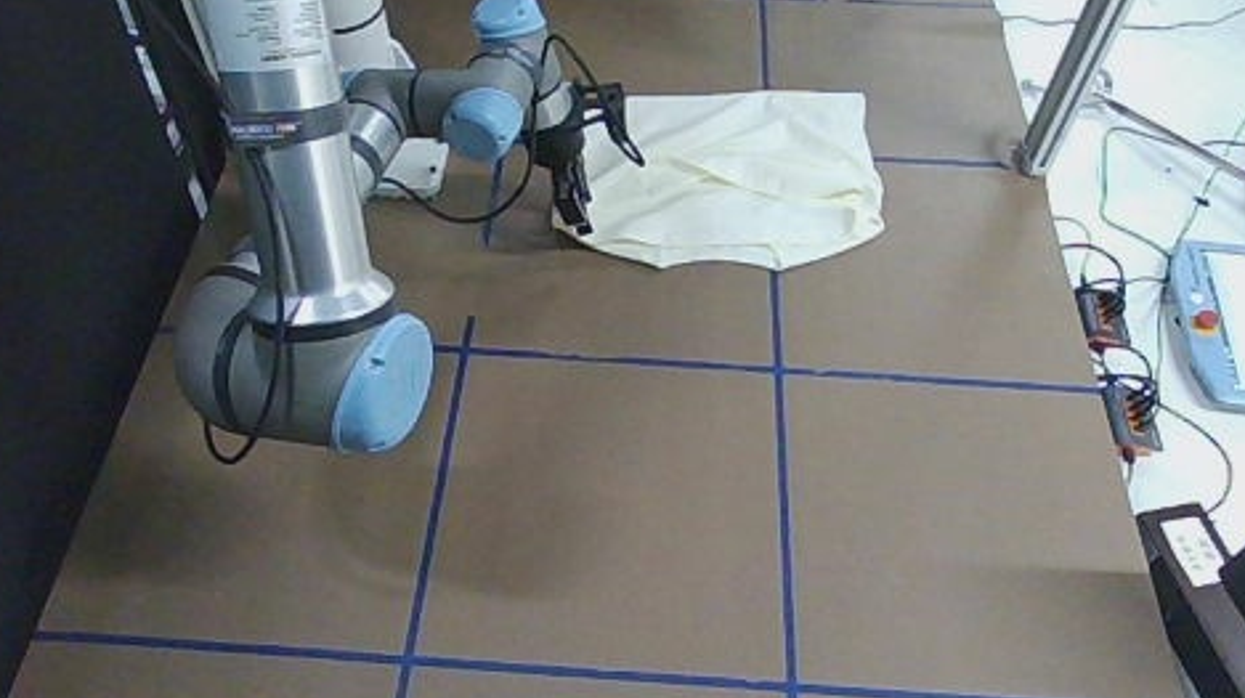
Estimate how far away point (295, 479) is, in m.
1.149
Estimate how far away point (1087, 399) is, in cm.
121.4
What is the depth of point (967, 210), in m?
1.403
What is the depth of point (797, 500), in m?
1.128
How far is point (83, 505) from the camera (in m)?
1.151
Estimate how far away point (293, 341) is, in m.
0.749
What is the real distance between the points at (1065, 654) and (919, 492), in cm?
22.6
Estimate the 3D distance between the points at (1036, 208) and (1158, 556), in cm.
52.8
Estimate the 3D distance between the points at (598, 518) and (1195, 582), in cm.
68.2
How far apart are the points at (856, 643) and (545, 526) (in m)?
0.358
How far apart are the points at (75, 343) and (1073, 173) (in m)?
1.486
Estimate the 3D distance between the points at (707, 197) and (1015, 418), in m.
0.511
